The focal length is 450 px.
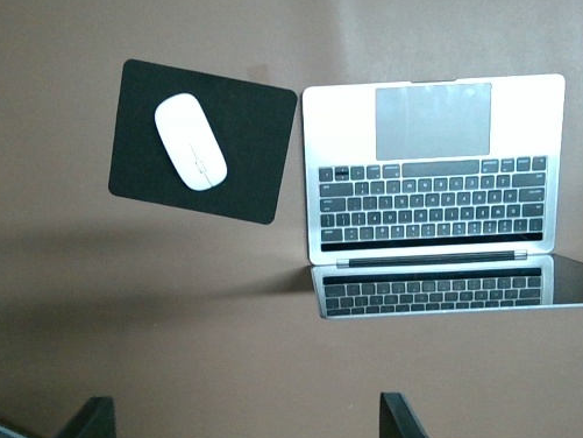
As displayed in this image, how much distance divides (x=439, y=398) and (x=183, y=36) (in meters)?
0.556

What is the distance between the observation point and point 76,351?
576mm

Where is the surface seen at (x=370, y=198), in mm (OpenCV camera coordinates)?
(95, -24, 546)

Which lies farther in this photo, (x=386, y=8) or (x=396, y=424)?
(x=386, y=8)

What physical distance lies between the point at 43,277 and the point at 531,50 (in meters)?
0.650

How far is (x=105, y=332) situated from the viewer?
0.573 metres

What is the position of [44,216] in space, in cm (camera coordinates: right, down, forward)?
(-30.7, -0.4, 54.9)

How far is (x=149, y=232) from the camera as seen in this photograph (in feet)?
1.818

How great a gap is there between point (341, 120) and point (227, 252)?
210 millimetres

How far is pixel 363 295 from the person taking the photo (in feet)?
1.357

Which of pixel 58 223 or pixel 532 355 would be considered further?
pixel 532 355

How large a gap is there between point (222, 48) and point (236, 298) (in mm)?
301

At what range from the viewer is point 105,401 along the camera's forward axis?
0.139 m

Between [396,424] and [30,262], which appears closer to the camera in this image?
[396,424]

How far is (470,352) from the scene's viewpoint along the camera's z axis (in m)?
0.584

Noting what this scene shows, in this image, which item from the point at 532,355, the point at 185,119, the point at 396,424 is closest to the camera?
the point at 396,424

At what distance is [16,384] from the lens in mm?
583

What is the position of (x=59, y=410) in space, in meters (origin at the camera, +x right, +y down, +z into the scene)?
(-0.314, 0.260, 0.589)

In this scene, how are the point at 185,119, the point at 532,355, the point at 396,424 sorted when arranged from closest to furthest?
the point at 396,424, the point at 185,119, the point at 532,355

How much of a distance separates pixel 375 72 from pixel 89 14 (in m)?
0.336

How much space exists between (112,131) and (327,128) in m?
0.256

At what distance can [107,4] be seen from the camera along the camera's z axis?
0.514 meters

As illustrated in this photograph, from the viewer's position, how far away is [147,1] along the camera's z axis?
514 millimetres
